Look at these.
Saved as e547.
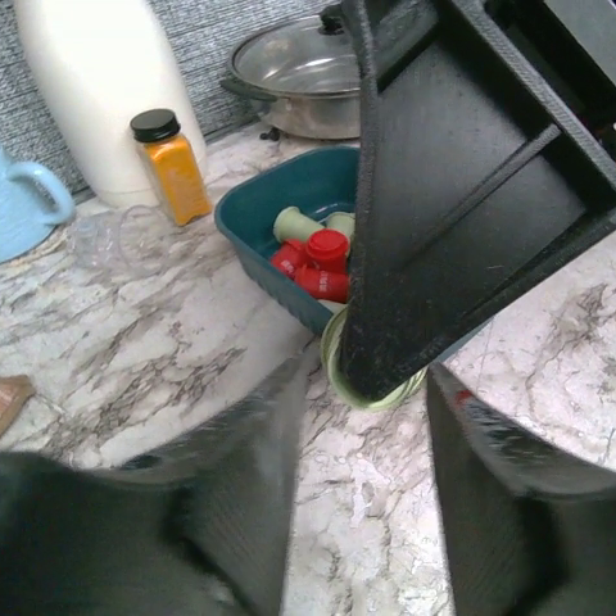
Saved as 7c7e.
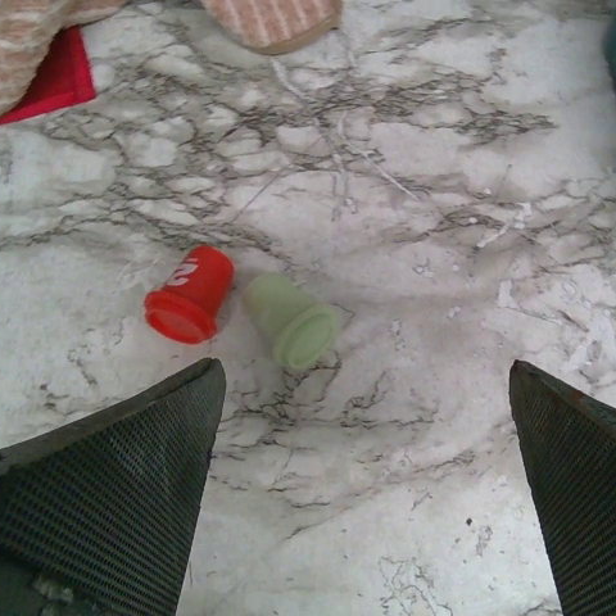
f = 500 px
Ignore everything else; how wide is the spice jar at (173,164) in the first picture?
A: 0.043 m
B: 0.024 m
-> A
